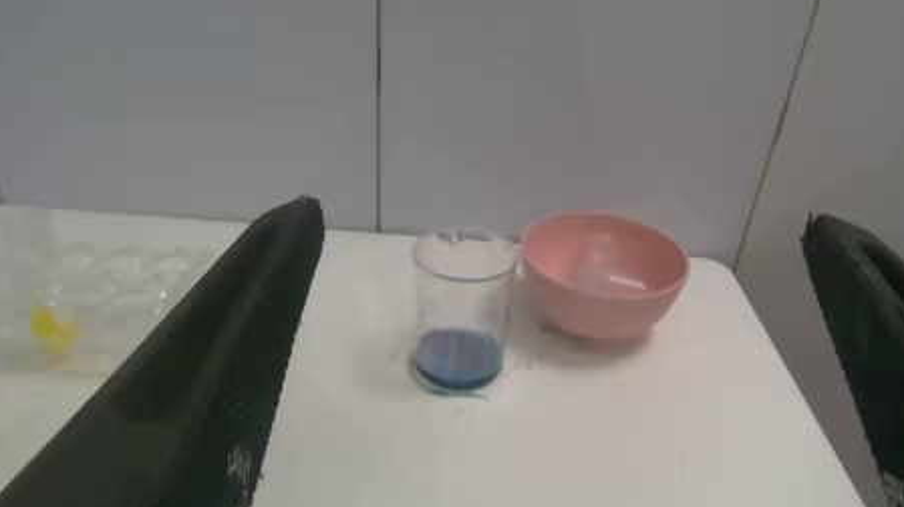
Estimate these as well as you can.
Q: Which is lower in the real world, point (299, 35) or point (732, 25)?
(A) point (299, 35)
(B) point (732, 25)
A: A
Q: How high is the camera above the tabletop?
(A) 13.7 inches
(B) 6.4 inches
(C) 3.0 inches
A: A
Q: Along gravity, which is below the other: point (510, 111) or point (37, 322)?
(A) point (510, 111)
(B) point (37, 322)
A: B
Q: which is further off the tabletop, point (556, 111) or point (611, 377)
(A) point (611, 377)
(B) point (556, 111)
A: B
